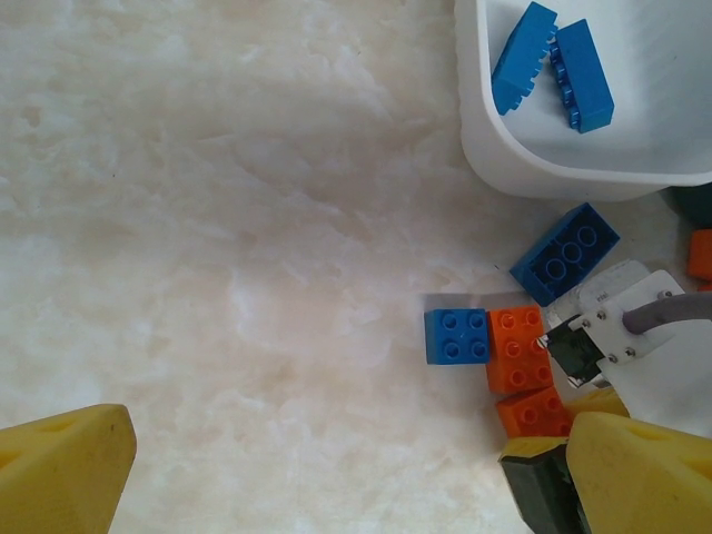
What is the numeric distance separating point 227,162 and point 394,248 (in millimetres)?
116

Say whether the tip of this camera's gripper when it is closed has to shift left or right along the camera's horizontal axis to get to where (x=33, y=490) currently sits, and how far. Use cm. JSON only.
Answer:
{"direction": "left", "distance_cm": 4.9}

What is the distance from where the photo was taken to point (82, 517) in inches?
3.07

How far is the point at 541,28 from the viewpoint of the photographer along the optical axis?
280 mm

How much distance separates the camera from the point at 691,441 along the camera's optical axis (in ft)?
0.248

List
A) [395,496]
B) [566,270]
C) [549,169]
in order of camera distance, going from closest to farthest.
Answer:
1. [549,169]
2. [395,496]
3. [566,270]

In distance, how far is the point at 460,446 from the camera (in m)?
0.257

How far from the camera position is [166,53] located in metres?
0.277

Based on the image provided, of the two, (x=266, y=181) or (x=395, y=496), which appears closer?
(x=395, y=496)

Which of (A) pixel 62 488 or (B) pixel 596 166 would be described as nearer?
(A) pixel 62 488

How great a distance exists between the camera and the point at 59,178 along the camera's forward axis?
0.831 feet

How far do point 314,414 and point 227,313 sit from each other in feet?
0.250

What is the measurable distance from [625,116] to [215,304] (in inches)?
12.46

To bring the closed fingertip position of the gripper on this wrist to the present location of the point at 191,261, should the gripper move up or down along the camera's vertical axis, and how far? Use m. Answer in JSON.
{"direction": "up", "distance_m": 0.039}

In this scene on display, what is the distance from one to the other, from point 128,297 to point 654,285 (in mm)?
256

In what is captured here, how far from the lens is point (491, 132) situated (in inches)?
9.20

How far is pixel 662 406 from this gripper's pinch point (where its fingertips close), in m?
0.131

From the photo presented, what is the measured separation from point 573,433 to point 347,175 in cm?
21.5

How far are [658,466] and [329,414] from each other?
198 millimetres

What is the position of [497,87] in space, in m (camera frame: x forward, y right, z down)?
(0.279, 0.096, -0.118)

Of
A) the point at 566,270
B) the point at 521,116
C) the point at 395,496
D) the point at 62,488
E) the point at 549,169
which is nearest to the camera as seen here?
the point at 62,488

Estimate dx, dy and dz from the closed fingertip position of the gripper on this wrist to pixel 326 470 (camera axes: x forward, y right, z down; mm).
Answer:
(150, -13, 77)

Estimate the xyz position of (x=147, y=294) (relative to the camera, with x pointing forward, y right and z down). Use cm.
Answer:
(24.8, -11.4, 1.3)

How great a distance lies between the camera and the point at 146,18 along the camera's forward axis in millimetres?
280

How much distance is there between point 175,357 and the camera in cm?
24.4

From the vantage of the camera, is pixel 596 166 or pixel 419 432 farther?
pixel 596 166

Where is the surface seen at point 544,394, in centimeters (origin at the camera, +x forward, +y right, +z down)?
(24.8, 11.2, 7.0)
